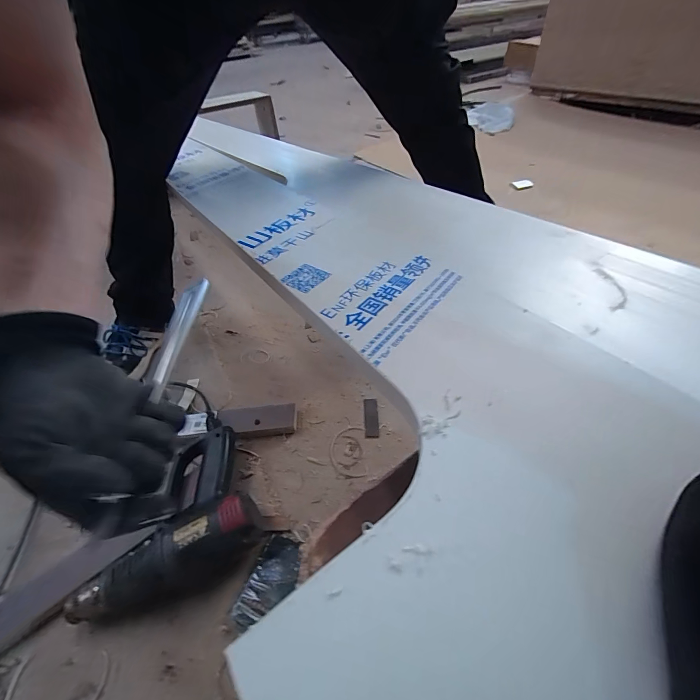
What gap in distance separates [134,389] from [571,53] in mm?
2353

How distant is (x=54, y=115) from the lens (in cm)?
23.3

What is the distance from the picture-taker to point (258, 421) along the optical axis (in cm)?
57.0

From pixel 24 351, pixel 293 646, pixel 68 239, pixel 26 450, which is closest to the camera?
pixel 293 646

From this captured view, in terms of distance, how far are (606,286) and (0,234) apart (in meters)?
0.446

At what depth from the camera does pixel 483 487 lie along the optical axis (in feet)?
0.524

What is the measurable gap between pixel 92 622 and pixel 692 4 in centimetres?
249.5

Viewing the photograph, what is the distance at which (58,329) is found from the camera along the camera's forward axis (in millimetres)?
223

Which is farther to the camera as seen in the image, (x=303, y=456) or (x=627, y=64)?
(x=627, y=64)

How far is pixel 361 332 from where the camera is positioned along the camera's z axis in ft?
0.794

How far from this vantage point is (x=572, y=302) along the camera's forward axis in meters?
0.278

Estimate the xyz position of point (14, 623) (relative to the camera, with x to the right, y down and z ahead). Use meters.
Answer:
(-0.395, 0.322, 0.398)

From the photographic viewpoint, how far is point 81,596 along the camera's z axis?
38.8cm

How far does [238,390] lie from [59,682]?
1.341 feet

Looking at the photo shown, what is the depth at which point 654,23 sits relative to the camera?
1406 millimetres

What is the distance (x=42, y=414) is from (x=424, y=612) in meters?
0.220

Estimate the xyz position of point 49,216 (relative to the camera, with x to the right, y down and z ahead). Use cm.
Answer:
(-20.5, -9.1, 23.1)

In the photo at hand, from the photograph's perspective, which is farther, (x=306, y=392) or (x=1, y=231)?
(x=306, y=392)

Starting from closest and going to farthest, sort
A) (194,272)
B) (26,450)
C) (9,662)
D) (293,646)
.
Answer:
1. (293,646)
2. (26,450)
3. (9,662)
4. (194,272)

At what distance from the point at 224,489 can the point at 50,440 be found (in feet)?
1.031

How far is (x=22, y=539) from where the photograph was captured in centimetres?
46.6

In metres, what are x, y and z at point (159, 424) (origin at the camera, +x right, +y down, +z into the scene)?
(-0.128, 0.050, 0.226)

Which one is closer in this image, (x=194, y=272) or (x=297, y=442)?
(x=297, y=442)
